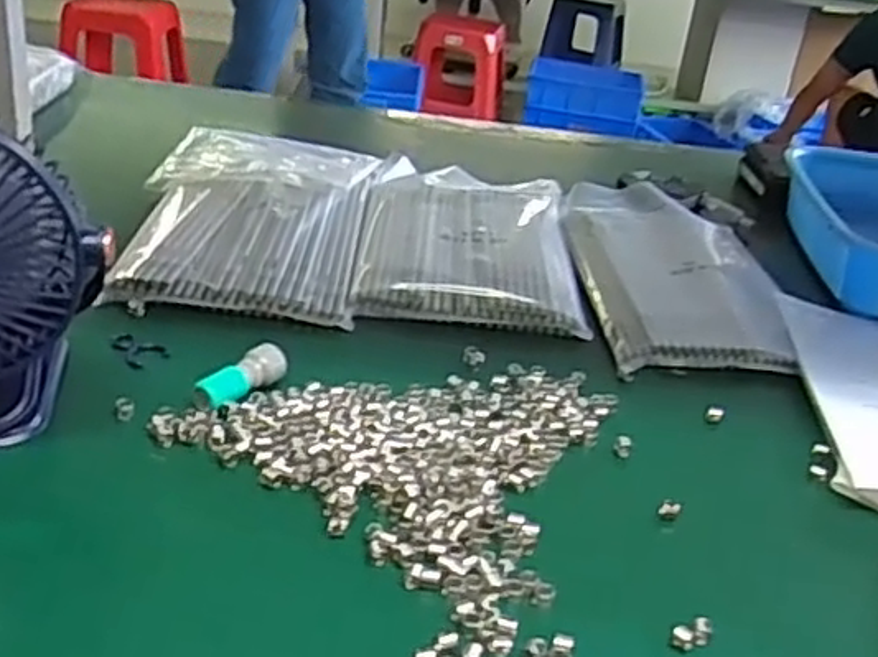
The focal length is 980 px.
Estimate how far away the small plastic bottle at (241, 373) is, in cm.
61.4
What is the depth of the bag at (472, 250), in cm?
87.6
